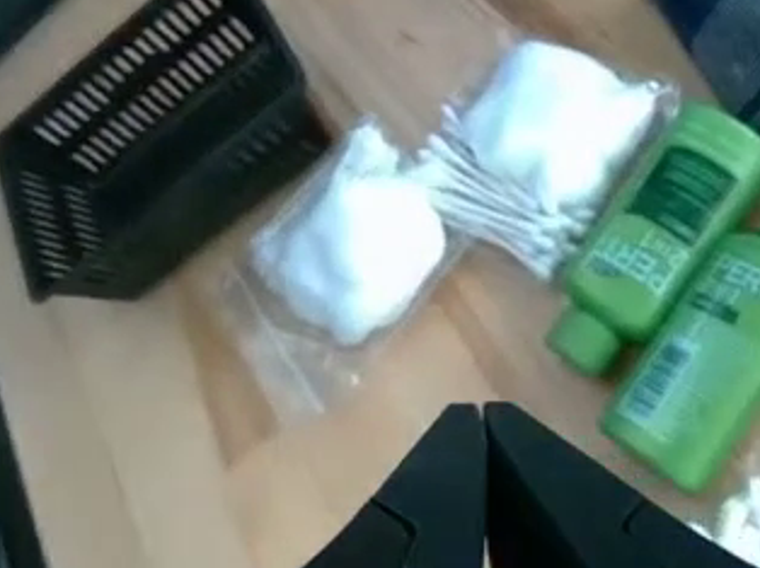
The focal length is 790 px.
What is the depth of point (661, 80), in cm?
30.2
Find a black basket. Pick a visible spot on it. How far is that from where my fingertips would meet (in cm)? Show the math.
Where the fingertips would meet: at (492, 430), depth ≈ 10.9 cm
Black basket: at (173, 129), depth ≈ 41.4 cm
Forward = object depth − fingertip depth = 41.4 − 10.9 = 30.5 cm
Right of the fingertips ≈ -13.9 cm
Down from the fingertips ≈ -10.7 cm
Distance = √(forward² + right² + down²) = √(30.5² + (-13.9)² + (-10.7)²) = 35.2 cm
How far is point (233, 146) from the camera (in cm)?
32.9
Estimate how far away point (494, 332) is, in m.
0.302
